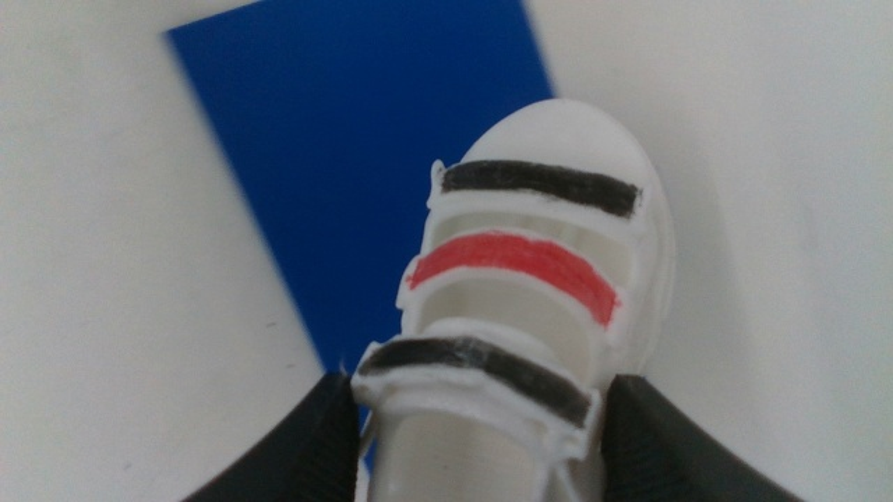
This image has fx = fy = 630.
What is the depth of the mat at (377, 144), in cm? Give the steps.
Real size ≈ 9.7 cm
Opposite edges: (250, 205), (543, 67)
Size in the image = √((543 − 250)² + (205 − 67)²) = 324 px
Distance from the camera = focal length × real size ÷ size in the image = 630 × 9.7 ÷ 324 = 18.9 cm
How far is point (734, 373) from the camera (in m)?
0.23
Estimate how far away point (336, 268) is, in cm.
18.2
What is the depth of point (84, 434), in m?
0.17
